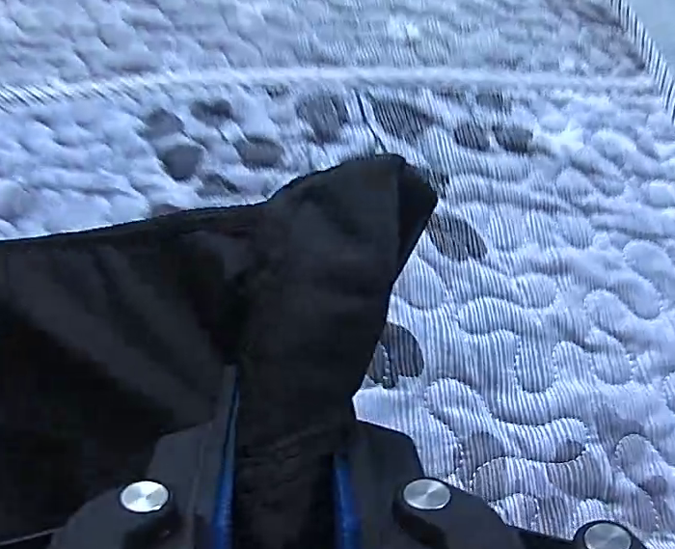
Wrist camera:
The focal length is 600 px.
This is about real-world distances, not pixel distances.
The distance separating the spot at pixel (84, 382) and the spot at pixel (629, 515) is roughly 21.2 cm.
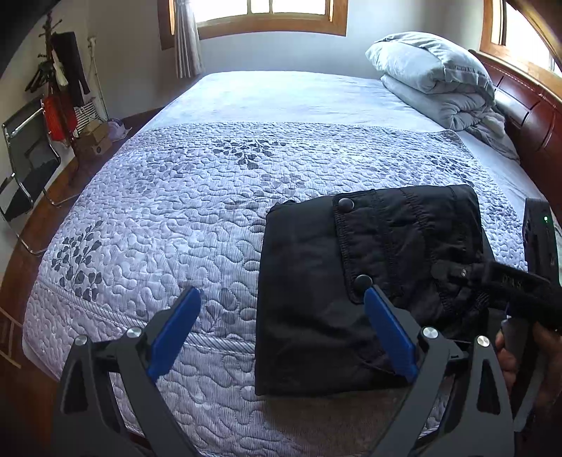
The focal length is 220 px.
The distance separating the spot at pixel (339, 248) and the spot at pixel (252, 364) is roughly 17.2 cm.
